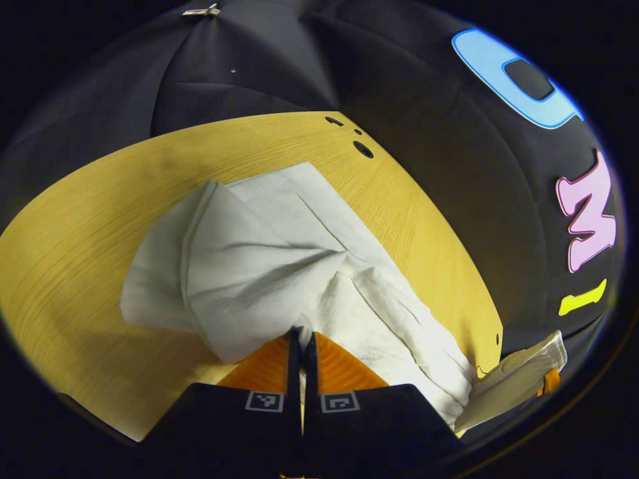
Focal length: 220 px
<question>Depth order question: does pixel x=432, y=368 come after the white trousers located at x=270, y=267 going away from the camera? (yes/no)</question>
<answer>Yes</answer>
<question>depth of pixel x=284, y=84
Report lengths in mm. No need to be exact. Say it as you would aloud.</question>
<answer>Three hundred ninety-four millimetres</answer>
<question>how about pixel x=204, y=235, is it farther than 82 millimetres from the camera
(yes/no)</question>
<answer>Yes</answer>
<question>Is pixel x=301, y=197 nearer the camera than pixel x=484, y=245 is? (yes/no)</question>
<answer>Yes</answer>
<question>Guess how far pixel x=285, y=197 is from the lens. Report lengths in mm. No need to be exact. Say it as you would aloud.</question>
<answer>Two hundred millimetres</answer>
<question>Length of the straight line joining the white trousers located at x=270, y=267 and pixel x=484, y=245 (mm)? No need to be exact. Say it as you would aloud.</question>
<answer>Five hundred seventy-six millimetres</answer>
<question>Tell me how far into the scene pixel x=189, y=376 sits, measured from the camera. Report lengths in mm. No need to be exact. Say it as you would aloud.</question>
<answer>Ninety millimetres</answer>
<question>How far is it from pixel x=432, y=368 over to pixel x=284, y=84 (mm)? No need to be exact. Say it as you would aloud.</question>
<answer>Six hundred eighty-five millimetres</answer>
